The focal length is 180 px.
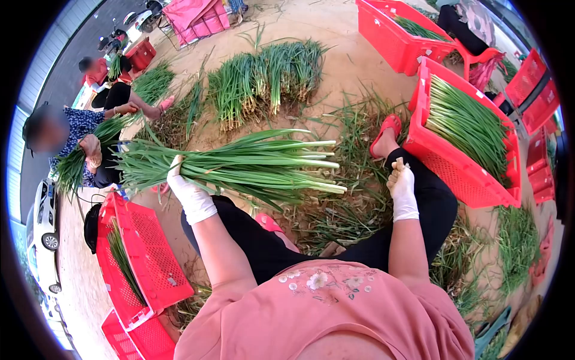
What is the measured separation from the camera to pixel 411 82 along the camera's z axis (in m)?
0.816

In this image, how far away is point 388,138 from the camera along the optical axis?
639 mm

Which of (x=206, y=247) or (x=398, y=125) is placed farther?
(x=398, y=125)

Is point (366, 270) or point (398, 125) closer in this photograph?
point (366, 270)

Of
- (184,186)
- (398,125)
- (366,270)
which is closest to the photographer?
(366,270)

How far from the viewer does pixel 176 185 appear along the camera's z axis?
307 millimetres

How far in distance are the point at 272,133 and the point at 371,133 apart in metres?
0.532

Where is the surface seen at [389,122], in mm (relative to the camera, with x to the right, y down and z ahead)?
(431, -241, 678)

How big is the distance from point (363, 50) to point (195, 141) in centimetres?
116.7

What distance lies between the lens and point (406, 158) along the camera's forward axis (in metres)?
0.575

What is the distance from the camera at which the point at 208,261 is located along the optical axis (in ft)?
1.029

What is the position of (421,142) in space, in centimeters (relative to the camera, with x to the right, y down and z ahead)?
(41.5, -11.4, 45.4)

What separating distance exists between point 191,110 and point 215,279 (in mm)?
976

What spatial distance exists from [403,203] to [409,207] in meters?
0.020

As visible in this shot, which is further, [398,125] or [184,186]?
[398,125]

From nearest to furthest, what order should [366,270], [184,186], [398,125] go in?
[366,270] → [184,186] → [398,125]

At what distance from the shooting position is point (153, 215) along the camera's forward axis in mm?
793

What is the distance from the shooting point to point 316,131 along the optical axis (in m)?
0.793

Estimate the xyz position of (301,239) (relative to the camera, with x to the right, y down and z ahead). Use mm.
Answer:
(51, 233, 684)

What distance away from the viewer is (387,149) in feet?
2.025

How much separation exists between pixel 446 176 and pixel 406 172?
13.72 inches

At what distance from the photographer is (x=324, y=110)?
32.27 inches

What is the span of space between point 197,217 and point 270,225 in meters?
0.385
